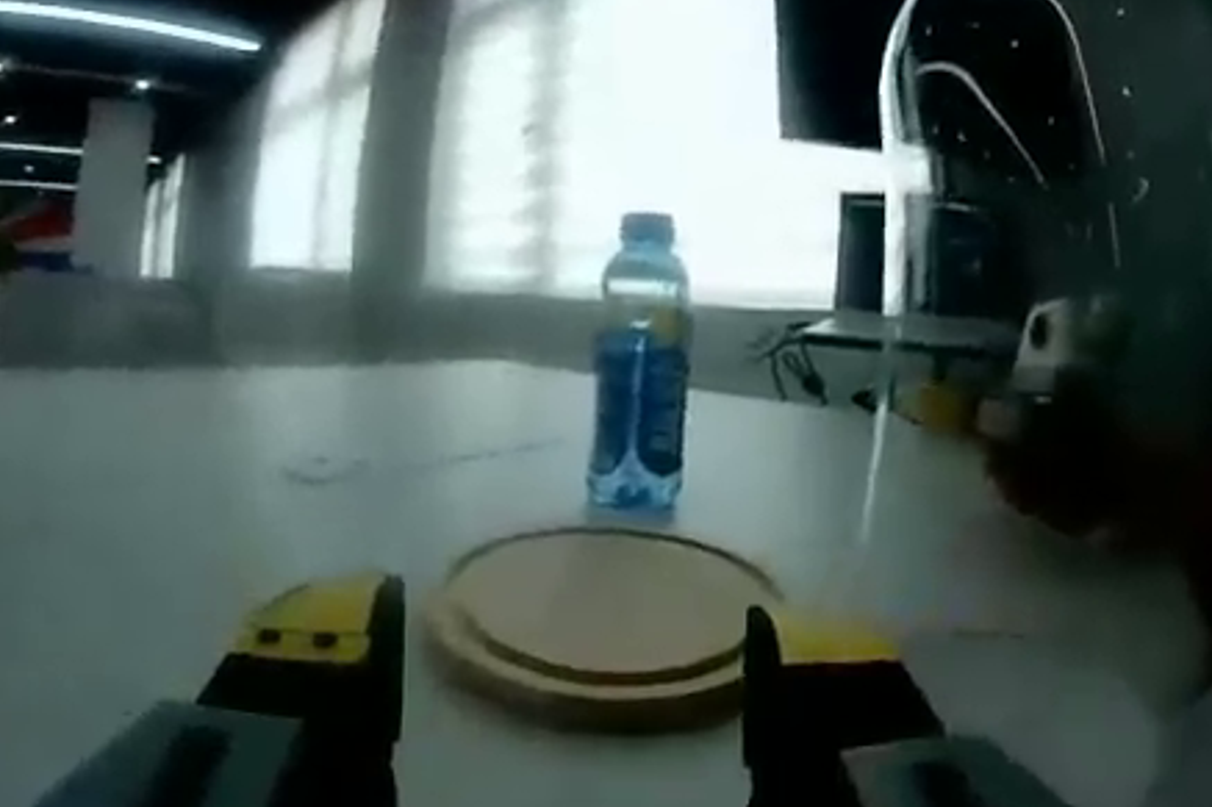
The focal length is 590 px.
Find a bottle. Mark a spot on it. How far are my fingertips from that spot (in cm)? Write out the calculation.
Where the fingertips would meet: at (574, 566), depth ≈ 12.4 cm
Bottle: at (642, 345), depth ≈ 40.0 cm
Ahead = object depth - fingertip depth = 40.0 - 12.4 = 27.6 cm
Right of the fingertips ≈ 4.1 cm
Down from the fingertips ≈ -4.7 cm
Total distance = sqrt(ahead^2 + right^2 + down^2) = sqrt(27.6^2 + 4.1^2 + (-4.7)^2) = 28.3 cm
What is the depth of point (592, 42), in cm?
184.2
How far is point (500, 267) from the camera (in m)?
2.127
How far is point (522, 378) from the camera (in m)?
1.094
